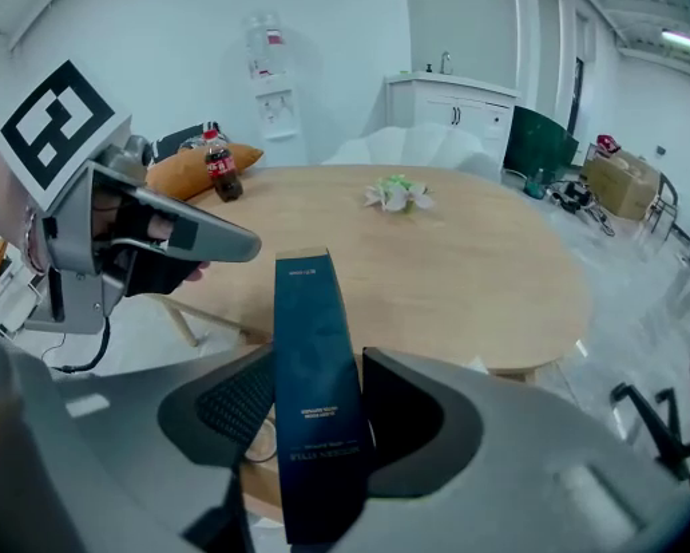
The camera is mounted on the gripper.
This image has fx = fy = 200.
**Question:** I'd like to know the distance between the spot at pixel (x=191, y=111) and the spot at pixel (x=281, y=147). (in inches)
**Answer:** approximately 35.2in

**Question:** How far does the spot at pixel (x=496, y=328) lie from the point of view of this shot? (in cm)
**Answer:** approximately 17.6cm

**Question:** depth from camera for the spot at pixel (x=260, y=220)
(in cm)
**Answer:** approximately 32.6cm

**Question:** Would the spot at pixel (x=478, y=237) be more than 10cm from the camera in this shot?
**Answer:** yes

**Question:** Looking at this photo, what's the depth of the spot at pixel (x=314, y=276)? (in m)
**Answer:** approximately 0.125m

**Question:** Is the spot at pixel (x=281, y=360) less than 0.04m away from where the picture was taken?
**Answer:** no

